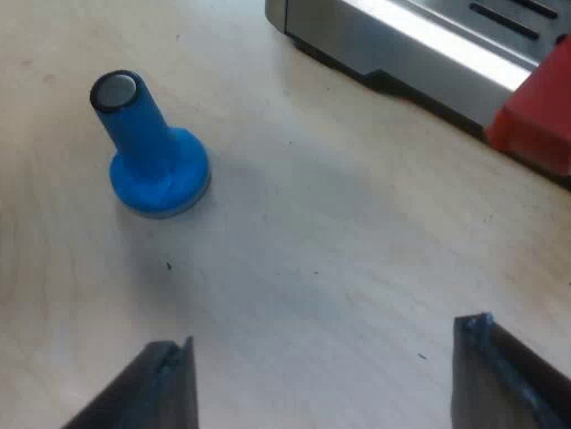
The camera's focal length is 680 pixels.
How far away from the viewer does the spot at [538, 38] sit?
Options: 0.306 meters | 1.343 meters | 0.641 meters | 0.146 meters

0.306 meters

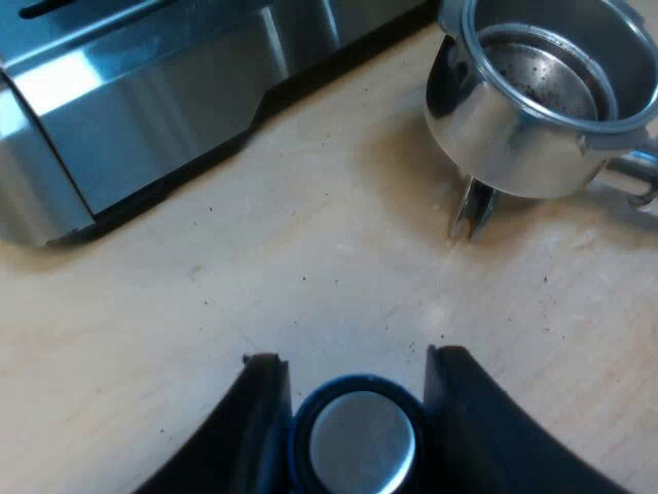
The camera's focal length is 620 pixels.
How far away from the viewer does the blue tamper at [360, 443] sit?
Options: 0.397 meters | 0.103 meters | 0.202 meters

0.103 meters

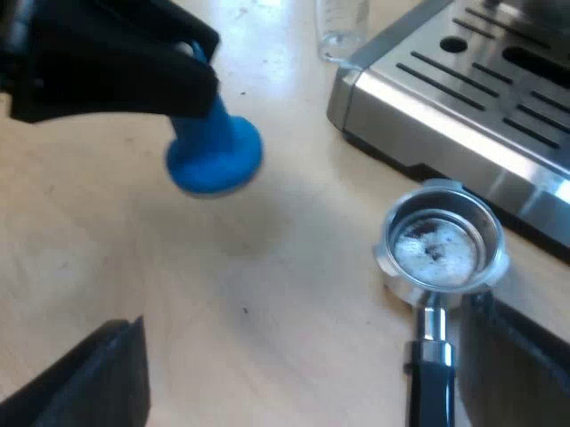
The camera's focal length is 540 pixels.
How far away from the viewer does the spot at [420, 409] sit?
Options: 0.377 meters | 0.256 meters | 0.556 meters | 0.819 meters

0.256 meters

